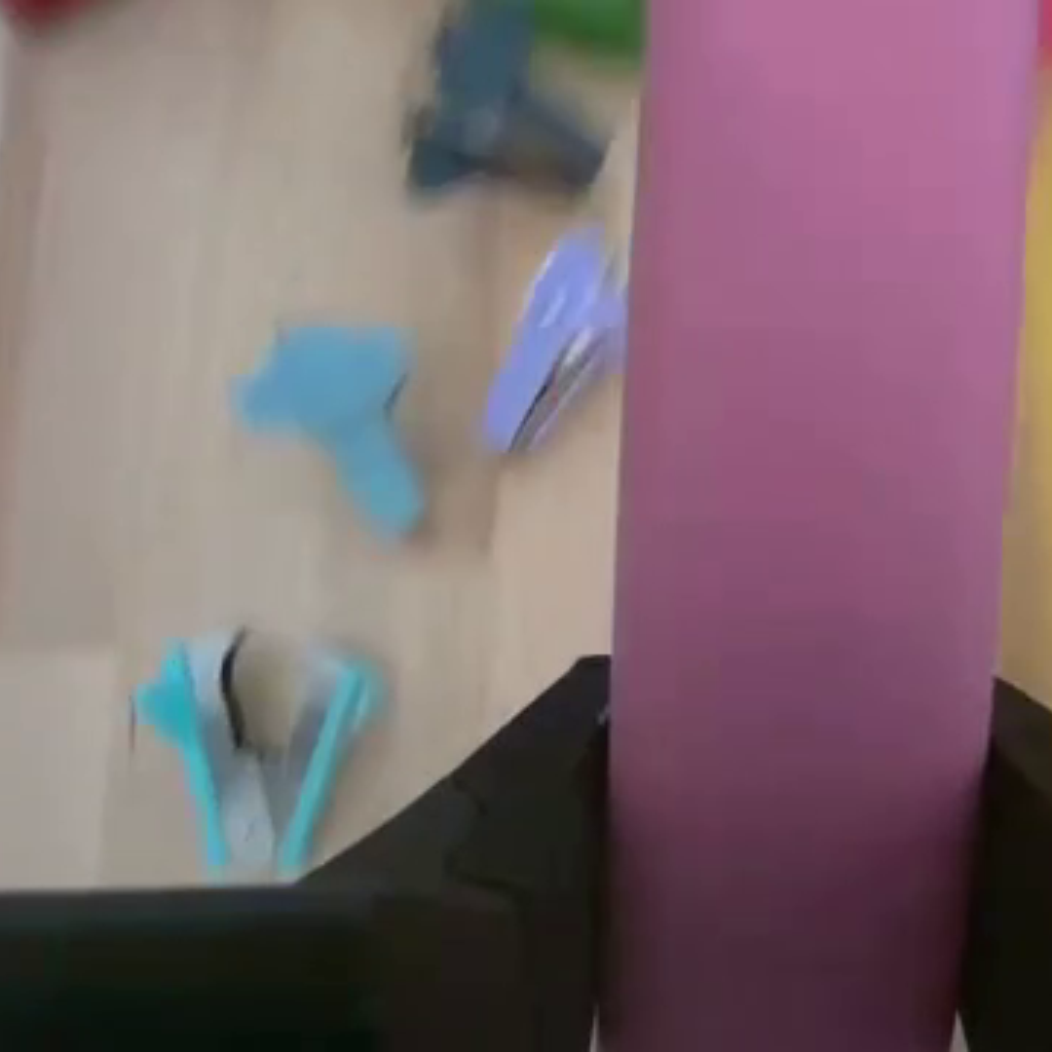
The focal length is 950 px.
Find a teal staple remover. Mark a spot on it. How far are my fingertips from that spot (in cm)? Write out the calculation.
Where the fingertips would meet: at (757, 694), depth ≈ 10.9 cm
Teal staple remover: at (255, 787), depth ≈ 21.3 cm
Ahead = object depth - fingertip depth = 21.3 - 10.9 = 10.4 cm
Right of the fingertips ≈ -10.4 cm
Down from the fingertips ≈ 3.9 cm
Total distance = sqrt(ahead^2 + right^2 + down^2) = sqrt(10.4^2 + (-10.4)^2 + 3.9^2) = 15.2 cm
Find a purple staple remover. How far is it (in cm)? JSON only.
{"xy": [574, 319], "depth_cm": 21.6}
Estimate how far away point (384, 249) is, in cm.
25.7
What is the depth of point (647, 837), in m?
0.076
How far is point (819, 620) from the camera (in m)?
0.072
